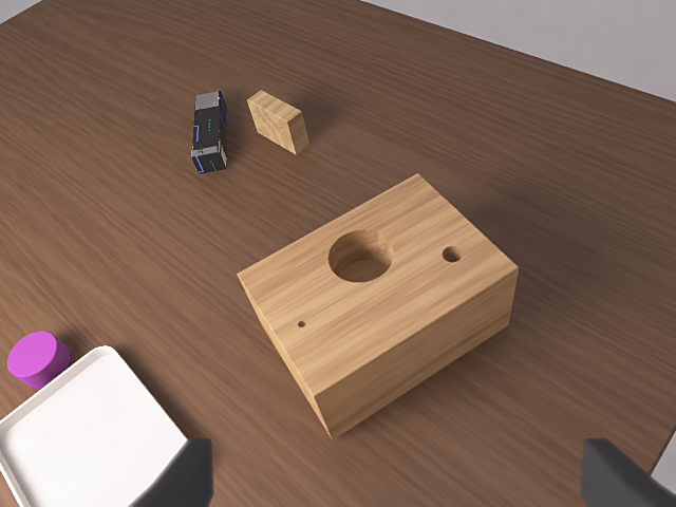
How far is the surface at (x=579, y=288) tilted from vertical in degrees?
90
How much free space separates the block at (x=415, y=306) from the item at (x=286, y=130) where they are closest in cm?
15.2
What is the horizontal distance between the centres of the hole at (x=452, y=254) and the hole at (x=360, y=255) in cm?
5.9
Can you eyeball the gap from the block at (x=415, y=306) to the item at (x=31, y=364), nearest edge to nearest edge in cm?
15.3
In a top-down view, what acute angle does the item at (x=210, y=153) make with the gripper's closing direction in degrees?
83
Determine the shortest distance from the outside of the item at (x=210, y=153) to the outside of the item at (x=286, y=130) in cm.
3.2
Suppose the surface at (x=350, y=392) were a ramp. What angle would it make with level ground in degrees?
90
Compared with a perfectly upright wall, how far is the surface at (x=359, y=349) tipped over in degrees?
90
